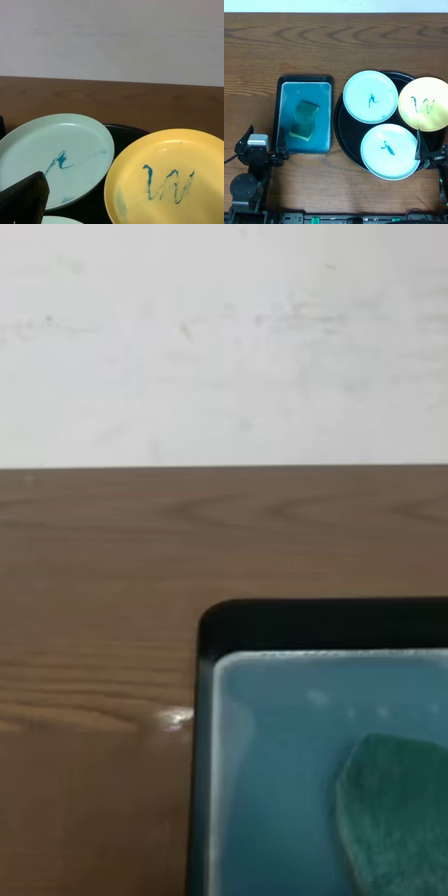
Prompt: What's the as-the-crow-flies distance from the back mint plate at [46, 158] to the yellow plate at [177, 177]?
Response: 20.8 cm.

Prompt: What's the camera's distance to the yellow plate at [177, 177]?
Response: 27.0 cm.

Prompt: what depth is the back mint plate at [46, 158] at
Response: 34.3 cm.

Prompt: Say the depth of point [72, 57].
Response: 63.9 cm.

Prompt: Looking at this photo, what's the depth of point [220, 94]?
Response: 52.9 cm.

